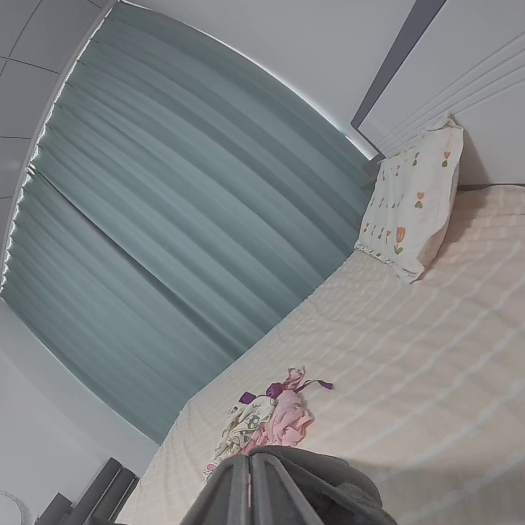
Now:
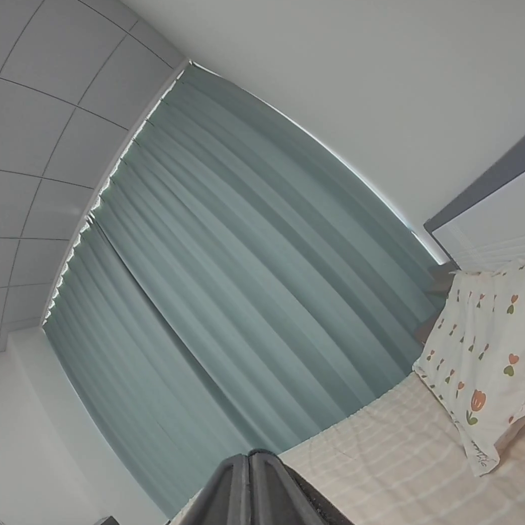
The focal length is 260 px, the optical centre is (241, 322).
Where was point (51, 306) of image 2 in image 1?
[5, 271]
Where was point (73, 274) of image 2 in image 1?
[22, 231]
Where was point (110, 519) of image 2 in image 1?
[111, 460]
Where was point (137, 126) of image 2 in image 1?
[68, 68]
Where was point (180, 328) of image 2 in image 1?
[141, 255]
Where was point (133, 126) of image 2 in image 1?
[64, 68]
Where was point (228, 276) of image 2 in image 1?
[179, 196]
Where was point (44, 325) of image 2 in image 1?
[1, 293]
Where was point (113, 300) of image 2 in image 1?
[69, 244]
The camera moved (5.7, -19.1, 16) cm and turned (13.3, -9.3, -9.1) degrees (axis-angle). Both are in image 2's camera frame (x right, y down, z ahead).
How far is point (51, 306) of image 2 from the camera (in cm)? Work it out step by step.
In image 1: (5, 271)
Lens distortion: too large to triangulate
Estimated depth: about 269.2 cm
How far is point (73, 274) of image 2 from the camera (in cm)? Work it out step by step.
In image 1: (22, 231)
Lens distortion: too large to triangulate
Estimated depth: about 239.0 cm
